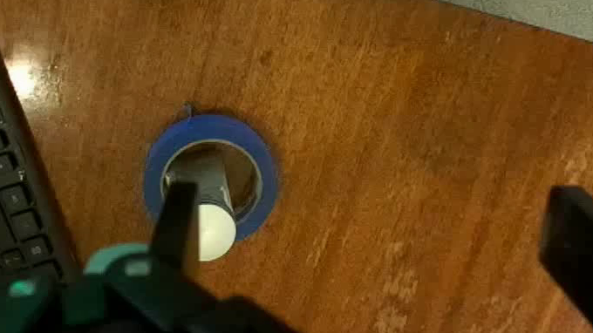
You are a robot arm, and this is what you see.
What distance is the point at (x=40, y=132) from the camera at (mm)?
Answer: 492
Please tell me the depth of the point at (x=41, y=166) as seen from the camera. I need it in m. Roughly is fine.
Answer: 0.50
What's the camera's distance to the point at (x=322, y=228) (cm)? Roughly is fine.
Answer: 57
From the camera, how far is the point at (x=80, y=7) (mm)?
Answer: 460
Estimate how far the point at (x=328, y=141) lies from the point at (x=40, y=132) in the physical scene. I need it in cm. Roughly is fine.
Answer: 23
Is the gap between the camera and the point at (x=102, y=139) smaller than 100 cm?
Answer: yes
